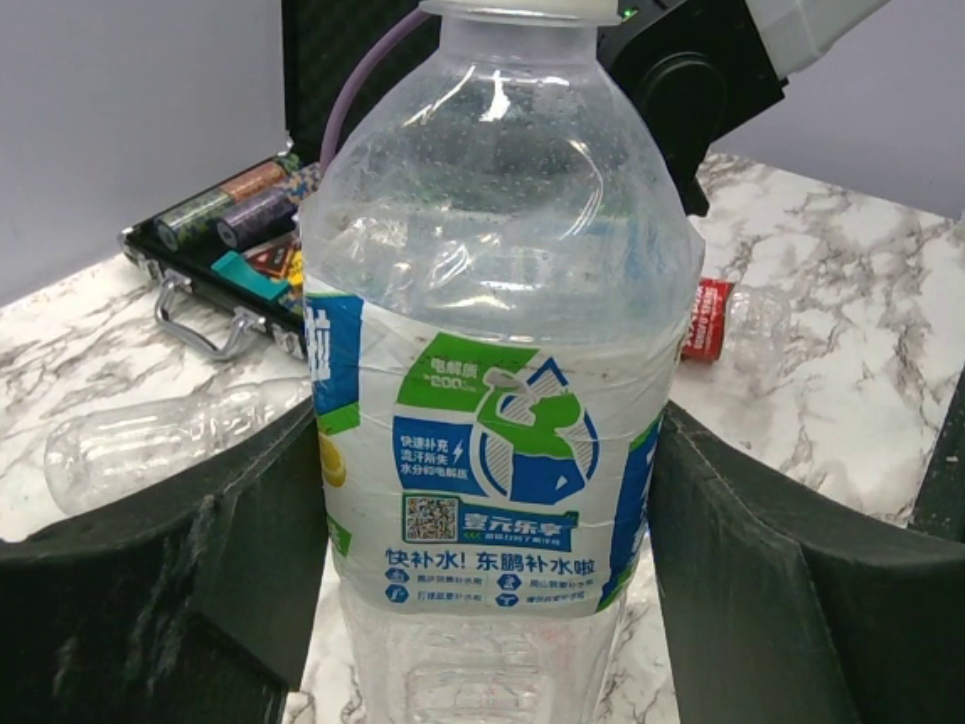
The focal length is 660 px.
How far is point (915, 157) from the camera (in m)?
0.730
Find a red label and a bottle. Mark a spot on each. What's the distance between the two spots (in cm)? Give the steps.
Red label: at (703, 346), depth ≈ 50.0 cm
Bottle: at (504, 251), depth ≈ 9.8 cm
Difference in the image plane ≈ 14.2 cm
Depth difference = 50.0 - 9.8 = 40.2 cm
Total distance = sqrt(difference in the image plane^2 + depth difference^2) = sqrt(14.2^2 + 40.2^2) = 42.6 cm
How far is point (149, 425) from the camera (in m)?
0.399
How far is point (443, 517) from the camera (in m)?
0.117
